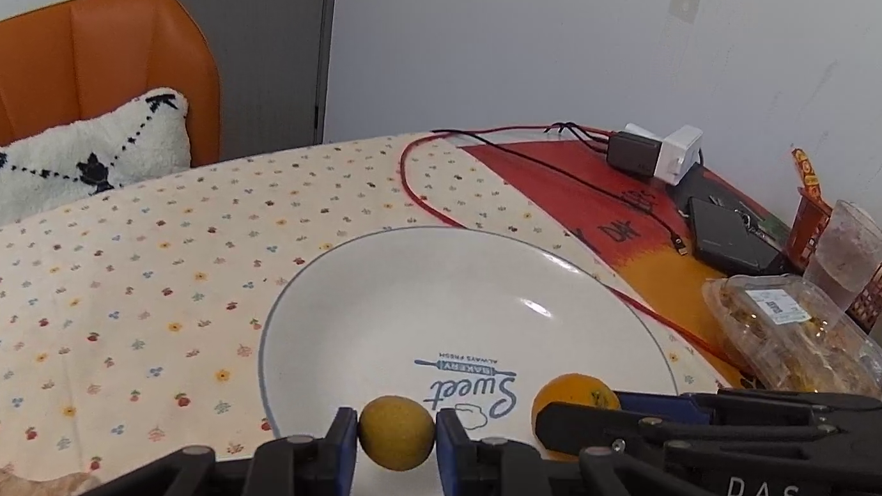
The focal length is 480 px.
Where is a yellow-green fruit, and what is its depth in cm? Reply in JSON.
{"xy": [396, 426], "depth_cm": 13.5}
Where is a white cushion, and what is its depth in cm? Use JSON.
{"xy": [140, 140], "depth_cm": 60.1}
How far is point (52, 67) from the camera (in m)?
0.543
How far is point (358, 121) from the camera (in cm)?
165.8
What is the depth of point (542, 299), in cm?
28.0
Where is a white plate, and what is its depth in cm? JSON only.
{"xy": [442, 316], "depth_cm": 27.5}
